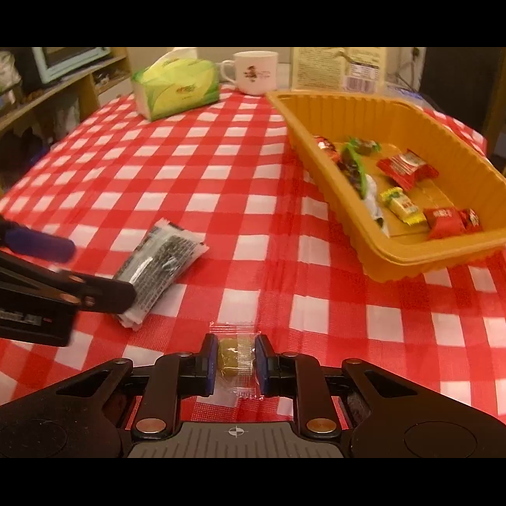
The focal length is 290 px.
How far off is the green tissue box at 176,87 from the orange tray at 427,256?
44.9 cm
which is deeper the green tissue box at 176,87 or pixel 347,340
The green tissue box at 176,87
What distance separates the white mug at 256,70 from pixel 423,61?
65.1 cm
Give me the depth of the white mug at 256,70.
46.2 cm
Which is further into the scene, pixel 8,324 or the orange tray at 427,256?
The orange tray at 427,256
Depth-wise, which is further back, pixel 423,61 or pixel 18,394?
Pixel 423,61
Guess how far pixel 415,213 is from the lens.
24.8 cm
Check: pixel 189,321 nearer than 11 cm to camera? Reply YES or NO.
NO
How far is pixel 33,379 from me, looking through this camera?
15.3 cm
